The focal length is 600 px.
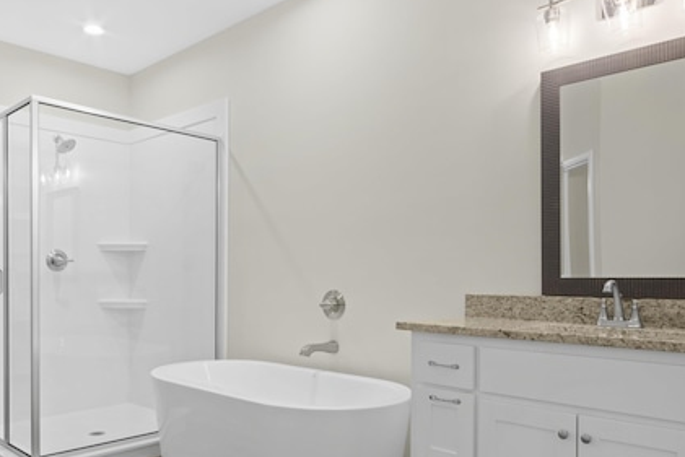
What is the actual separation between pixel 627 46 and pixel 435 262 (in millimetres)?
1141

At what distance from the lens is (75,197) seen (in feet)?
11.0

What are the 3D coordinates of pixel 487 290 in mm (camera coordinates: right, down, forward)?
(626, 276, 2712)

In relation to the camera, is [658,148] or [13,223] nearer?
[658,148]

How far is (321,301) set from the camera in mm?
3301

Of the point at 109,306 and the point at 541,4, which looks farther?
the point at 109,306

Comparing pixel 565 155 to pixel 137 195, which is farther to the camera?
pixel 137 195

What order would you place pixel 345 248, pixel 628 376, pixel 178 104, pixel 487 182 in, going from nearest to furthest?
pixel 628 376 → pixel 487 182 → pixel 345 248 → pixel 178 104

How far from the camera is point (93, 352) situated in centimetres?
345

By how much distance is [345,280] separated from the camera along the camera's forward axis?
3248 mm

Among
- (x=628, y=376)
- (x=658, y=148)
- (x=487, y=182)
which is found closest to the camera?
(x=628, y=376)

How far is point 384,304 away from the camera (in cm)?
307

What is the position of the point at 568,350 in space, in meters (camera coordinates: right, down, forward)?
(0.69, 0.38, 1.92)

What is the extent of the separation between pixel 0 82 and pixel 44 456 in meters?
2.59

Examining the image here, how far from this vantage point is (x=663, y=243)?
229cm

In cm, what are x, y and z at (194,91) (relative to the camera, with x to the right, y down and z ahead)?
(-104, -95, 421)

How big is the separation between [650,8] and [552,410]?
1.52 m

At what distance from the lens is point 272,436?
2386 mm

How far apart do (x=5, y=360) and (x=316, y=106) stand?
90.1 inches

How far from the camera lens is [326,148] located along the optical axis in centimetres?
341

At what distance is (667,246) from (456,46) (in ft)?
4.19

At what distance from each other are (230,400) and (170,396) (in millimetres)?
457

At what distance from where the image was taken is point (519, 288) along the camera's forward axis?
262cm
